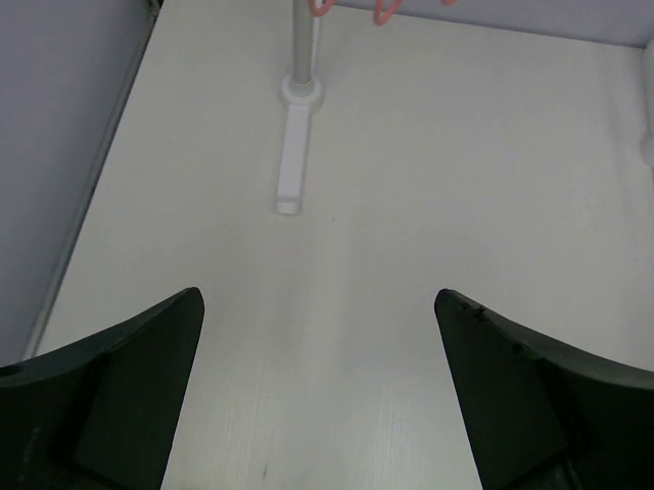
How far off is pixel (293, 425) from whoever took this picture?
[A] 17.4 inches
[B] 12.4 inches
[A]

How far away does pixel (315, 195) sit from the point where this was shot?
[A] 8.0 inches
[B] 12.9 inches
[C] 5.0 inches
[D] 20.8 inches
[D]

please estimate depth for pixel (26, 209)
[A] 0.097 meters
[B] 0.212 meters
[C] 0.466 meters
[C]

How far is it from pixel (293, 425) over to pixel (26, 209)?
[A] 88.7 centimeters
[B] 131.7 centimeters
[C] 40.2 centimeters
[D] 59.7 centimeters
[C]

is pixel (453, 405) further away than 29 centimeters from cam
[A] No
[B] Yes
[B]

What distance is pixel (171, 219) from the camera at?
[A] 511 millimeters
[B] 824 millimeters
[A]

